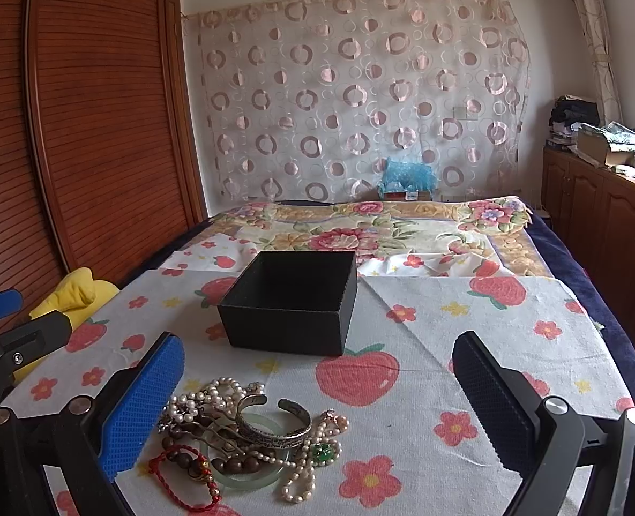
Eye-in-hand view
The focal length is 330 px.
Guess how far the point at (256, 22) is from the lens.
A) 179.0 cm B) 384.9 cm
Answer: A
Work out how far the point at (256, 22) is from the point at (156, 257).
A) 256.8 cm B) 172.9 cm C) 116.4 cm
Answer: B
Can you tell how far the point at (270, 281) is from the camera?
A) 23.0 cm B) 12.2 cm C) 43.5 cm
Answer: C
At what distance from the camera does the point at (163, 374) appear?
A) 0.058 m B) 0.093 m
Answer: B
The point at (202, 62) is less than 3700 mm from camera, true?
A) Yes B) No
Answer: A
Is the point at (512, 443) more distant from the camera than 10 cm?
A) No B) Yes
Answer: A
